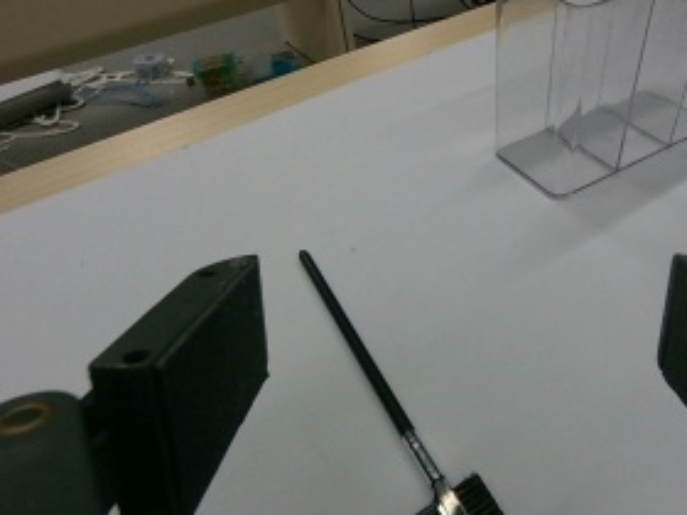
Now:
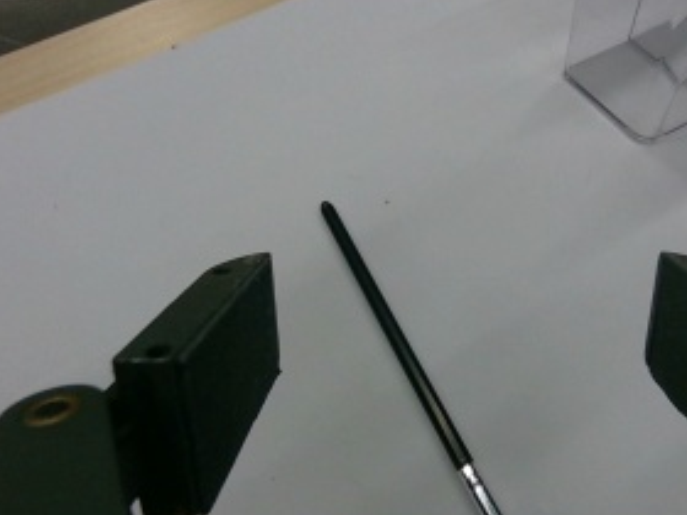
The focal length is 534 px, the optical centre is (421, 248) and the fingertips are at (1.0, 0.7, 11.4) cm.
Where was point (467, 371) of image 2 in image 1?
[414, 366]
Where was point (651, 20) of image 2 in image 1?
[559, 113]
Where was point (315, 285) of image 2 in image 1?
[294, 312]
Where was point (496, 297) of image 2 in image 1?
[441, 313]
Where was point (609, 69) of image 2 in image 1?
[530, 149]
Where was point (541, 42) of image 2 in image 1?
[477, 133]
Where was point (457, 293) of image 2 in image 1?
[409, 311]
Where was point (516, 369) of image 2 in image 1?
[455, 362]
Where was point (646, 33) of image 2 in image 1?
[557, 122]
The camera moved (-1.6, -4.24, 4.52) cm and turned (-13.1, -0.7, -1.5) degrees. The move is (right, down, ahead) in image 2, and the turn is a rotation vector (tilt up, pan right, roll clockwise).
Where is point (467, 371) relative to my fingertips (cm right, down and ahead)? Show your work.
Match in image 1: (414, 366)
Lens distortion: small
With the camera's turn undone = (414, 366) rotated by (13.1, 0.7, 1.5) degrees = (419, 242)
Shift in y = 242 - 371 = -129 px
Pixels from centre = 242 - 248 = -6 px
Depth = (focal length × move down - pixels from centre × move ahead) / shift = (534 × (-4.24) - (-6) × 4.52) / (-129) = (-2264.16 - (-27.12)) / (-129) = -2237.04 / (-129) = 17.3 cm
Right of the camera = (x - centre x) × depth / focal length = (467 - 421) × 17.3 / 534 = 1.5 cm
Down from the camera = (y - centre y) × depth / focal length = (371 - 248) × 17.3 / 534 = 4.0 cm
From the fingertips = (right, down, depth) - fingertips = (1.5, 4.0, 17.3) - (1.0, 0.7, 11.4) = (0.5, 3.3, 5.9) cm
Is that point where the fingertips would close? no
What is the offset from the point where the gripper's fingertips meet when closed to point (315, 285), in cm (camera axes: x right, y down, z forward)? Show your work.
Match in image 1: (294, 312)
Lens distortion: small
With the camera's turn undone = (294, 312) rotated by (13.1, 0.7, 1.5) degrees = (301, 186)
Shift in y = 186 - 285 = -99 px
Pixels from centre = 186 - 248 = -62 px
Depth = (focal length × move down - pixels from centre × move ahead) / shift = (534 × (-4.24) - (-62) × 4.52) / (-99) = (-2264.16 - (-280.24)) / (-99) = -1983.92 / (-99) = 20.0 cm
Right of the camera = (x - centre x) × depth / focal length = (315 - 421) × 20.0 / 534 = -4.0 cm
Down from the camera = (y - centre y) × depth / focal length = (285 - 248) × 20.0 / 534 = 1.4 cm
From the fingertips = (right, down, depth) - fingertips = (-4.0, 1.4, 20.0) - (1.0, 0.7, 11.4) = (-5.0, 0.7, 8.6) cm
Is that point where the fingertips would close? no
